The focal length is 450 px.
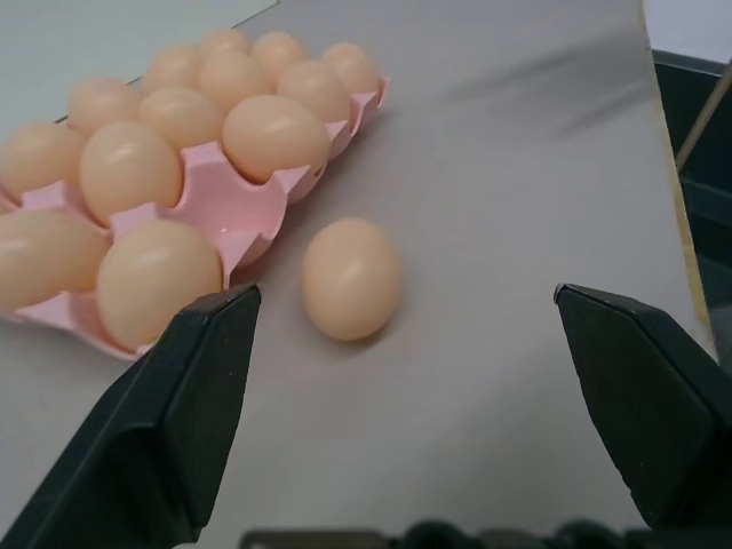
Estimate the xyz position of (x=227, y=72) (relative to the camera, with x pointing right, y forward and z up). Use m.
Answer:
(-0.072, 0.232, 0.106)

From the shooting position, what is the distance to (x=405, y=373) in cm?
15.6

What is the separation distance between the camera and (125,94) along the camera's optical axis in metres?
0.222

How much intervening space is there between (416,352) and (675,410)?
0.101 meters

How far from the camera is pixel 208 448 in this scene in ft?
0.235

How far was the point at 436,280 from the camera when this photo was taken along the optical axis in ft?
0.616

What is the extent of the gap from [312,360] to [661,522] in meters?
0.114

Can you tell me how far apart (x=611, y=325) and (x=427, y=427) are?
0.075m

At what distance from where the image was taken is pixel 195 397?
0.217ft

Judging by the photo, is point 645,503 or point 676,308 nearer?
point 645,503

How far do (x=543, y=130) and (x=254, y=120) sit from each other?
185mm

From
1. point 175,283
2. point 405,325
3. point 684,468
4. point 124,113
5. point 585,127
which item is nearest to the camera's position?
point 684,468

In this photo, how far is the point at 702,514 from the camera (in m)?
0.063

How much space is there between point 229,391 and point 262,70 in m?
0.216

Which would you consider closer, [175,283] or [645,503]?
[645,503]

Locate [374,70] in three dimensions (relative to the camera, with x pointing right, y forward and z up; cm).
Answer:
(0.5, 26.6, 12.3)

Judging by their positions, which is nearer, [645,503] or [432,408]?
[645,503]

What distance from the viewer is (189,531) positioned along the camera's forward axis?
0.071 m

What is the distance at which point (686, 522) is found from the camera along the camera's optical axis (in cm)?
6.5

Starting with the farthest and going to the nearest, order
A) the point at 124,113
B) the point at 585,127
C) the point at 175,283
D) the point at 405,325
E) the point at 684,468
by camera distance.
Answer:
the point at 585,127 > the point at 124,113 > the point at 405,325 > the point at 175,283 > the point at 684,468

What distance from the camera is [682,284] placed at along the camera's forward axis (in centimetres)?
18.8

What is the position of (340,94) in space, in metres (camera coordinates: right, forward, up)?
(-0.013, 0.231, 0.094)

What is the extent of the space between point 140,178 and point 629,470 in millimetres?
184
